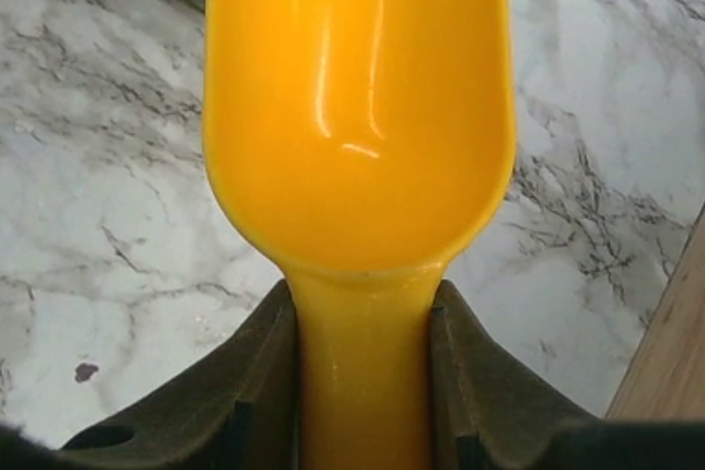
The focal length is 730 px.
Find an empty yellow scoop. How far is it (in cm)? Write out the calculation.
Pixel: (359, 32)
Edge pixels: (217, 196), (502, 196)
Size in pixels = 502 - 217 = 285 px
Physical size ~ 5.1 cm
Distance = focal length * physical size / size in pixels = 730 * 5.1 / 285 = 13.1 cm
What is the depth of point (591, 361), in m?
0.41
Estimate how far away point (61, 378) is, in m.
0.31
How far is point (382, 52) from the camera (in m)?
0.14
